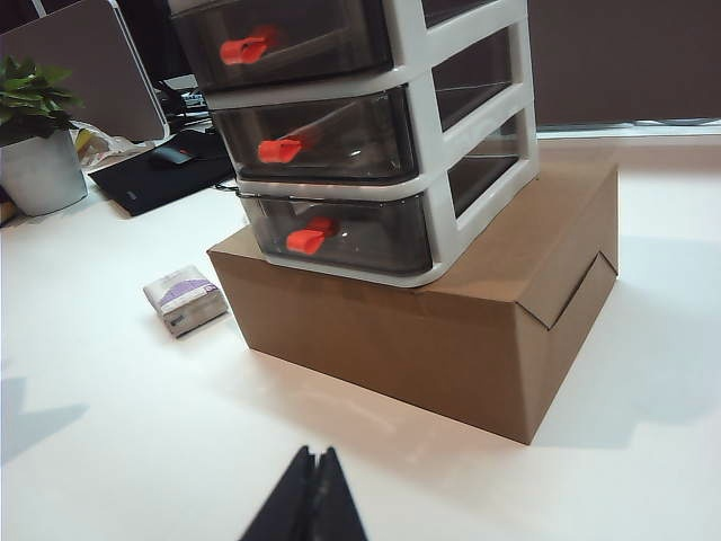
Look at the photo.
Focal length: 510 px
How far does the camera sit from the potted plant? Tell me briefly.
89.5 cm or so.
